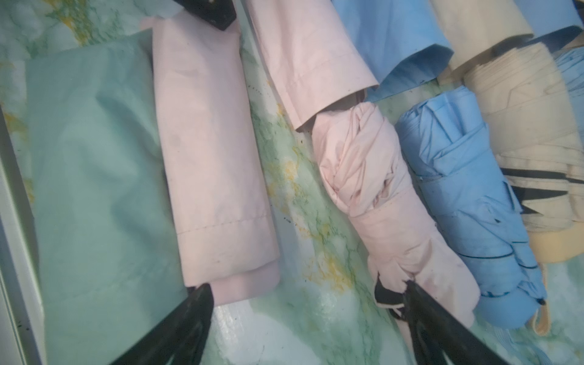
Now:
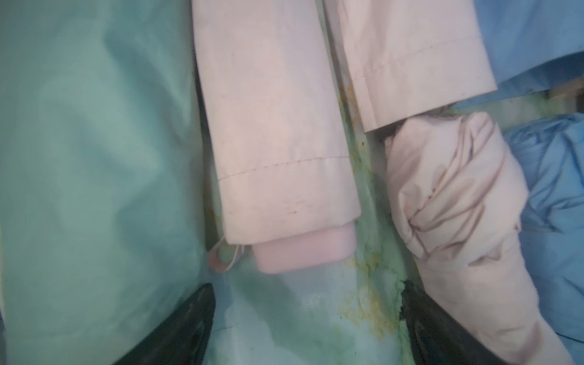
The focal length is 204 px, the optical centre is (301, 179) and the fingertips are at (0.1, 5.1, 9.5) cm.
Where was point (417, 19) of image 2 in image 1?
[310, 48]
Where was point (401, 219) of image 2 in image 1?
[327, 187]
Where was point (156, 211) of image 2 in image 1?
[139, 205]
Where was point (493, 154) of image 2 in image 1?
[372, 127]
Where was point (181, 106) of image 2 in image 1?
[151, 133]
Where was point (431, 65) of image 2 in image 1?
[324, 76]
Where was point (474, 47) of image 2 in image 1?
[350, 60]
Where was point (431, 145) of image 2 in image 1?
[331, 129]
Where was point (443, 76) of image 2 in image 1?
[331, 82]
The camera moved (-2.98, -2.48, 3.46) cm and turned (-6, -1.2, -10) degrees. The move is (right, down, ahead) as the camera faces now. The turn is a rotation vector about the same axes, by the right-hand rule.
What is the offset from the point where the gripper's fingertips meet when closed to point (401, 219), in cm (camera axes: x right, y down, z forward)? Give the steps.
Match in image 1: (327, 187)
Lens distortion: small
Corrected for the turn = (327, 187) rotated by (6, 1.2, 10) degrees = (331, 171)
Disparity in x = 331 - 401 = -70 px
Pixels from centre = 331 - 301 = 30 px
Depth = (focal length × move right - pixels from centre × move ahead) / disparity = (204 × (-2.98) - 30 × 3.46) / (-70) = (-607.92 - 103.8) / (-70) = -711.72 / (-70) = 10.2 cm
Right of the camera = (x - centre x) × depth / focal length = (401 - 301) × 10.2 / 204 = 5.0 cm
Down from the camera = (y - centre y) × depth / focal length = (219 - 179) × 10.2 / 204 = 2.0 cm
From the fingertips = (right, down, depth) - fingertips = (5.0, 2.0, 10.2) - (0.1, 5.1, 9.5) = (4.9, -3.1, 0.7) cm
Is that point where the fingertips would close? no
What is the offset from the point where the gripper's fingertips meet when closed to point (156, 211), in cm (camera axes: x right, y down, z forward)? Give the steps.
Match in image 1: (139, 205)
Lens distortion: small
Corrected for the turn = (139, 205) rotated by (6, 1.2, 10) degrees = (146, 156)
Disparity in y = 156 - 211 = -55 px
Pixels from centre = 156 - 179 = -23 px
Depth = (focal length × move down - pixels from centre × move ahead) / disparity = (204 × (-2.48) - (-23) × 3.46) / (-55) = (-505.92 - (-79.58)) / (-55) = -426.34 / (-55) = 7.8 cm
Right of the camera = (x - centre x) × depth / focal length = (156 - 301) × 7.8 / 204 = -5.5 cm
Down from the camera = (y - centre y) × depth / focal length = (211 - 179) × 7.8 / 204 = 1.2 cm
From the fingertips = (right, down, depth) - fingertips = (-5.5, 1.2, 7.8) - (0.1, 5.1, 9.5) = (-5.6, -3.9, -1.7) cm
Is that point where the fingertips would close? no
